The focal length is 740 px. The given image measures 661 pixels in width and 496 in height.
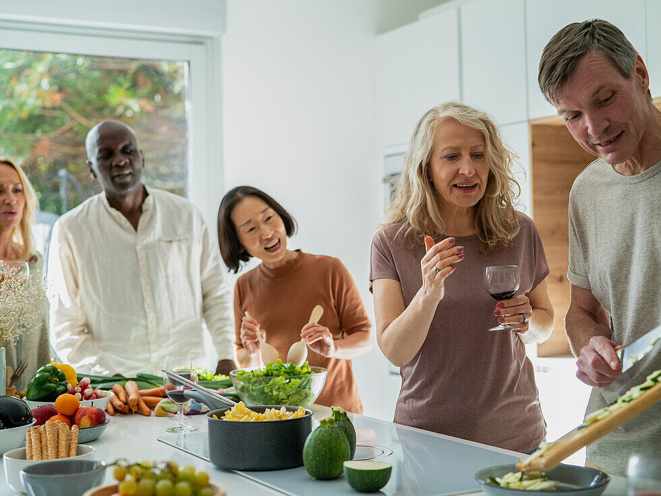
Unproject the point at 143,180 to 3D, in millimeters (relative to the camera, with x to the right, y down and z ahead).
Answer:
(-1070, -385, 4203)

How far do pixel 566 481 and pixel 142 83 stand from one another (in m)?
3.64

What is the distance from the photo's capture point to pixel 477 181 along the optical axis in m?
2.00

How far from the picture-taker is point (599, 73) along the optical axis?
1544 millimetres

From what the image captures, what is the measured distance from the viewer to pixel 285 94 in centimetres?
447

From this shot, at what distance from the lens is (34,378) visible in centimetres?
209

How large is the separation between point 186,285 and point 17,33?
1747mm

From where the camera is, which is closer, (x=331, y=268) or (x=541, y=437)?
(x=541, y=437)

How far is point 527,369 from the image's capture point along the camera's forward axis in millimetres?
2057

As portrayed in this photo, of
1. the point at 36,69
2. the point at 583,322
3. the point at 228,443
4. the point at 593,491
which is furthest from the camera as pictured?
the point at 36,69

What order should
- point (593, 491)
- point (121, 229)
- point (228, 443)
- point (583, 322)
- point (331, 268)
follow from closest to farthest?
point (593, 491) → point (228, 443) → point (583, 322) → point (331, 268) → point (121, 229)

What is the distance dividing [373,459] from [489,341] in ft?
1.82

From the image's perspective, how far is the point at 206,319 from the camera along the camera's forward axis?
3344mm

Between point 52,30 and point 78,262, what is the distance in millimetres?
1523

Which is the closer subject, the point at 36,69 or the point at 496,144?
the point at 496,144

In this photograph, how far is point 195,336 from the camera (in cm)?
333

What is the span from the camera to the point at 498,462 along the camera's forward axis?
1544mm

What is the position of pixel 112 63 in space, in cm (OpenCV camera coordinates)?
(-124, -105, 419)

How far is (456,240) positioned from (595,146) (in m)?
0.55

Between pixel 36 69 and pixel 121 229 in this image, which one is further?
pixel 36 69

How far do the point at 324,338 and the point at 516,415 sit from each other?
2.27 ft

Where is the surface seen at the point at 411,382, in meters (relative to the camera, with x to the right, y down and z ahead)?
(0.22, 0.37, 2.04)

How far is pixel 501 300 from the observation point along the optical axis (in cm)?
192
